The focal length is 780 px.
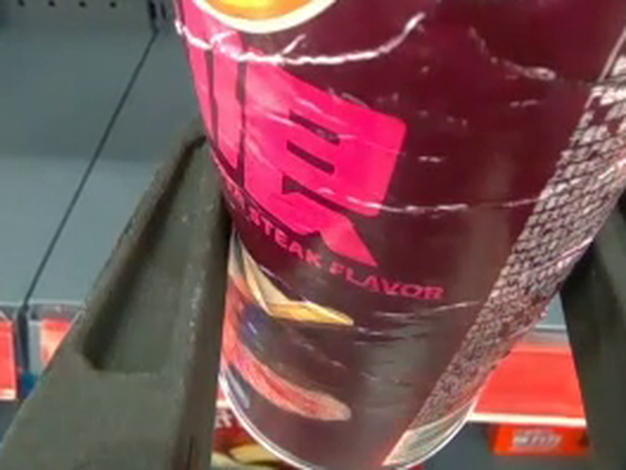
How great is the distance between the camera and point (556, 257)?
8.8 centimetres

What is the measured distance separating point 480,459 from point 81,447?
0.651m

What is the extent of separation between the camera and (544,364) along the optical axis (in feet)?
1.201

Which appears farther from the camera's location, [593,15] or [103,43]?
[103,43]

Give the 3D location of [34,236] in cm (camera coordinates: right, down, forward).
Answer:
(-15.5, 0.0, 43.6)

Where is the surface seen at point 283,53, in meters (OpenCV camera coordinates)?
(-0.002, -0.015, 0.064)

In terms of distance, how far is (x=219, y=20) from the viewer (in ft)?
0.216

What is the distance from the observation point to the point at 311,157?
7.3 cm

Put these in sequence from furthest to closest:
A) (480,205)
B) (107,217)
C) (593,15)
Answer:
(107,217) > (480,205) > (593,15)

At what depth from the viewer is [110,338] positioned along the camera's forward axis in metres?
0.085

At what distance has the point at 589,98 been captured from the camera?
0.062 metres

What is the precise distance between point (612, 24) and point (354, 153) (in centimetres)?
2.5

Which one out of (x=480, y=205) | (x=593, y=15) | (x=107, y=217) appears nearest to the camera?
(x=593, y=15)

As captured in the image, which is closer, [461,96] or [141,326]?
[461,96]

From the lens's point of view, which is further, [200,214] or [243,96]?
[200,214]

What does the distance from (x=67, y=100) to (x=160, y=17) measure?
10.8 centimetres

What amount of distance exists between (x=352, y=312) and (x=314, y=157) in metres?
0.027

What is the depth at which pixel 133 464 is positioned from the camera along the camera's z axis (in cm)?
7.1

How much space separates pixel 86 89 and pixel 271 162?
47.9cm

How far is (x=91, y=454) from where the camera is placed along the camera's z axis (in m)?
0.072

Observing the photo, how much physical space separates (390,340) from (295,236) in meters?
0.021

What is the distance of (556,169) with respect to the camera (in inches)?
2.76

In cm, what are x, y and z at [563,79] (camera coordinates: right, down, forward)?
(1.9, -1.2, 5.9)
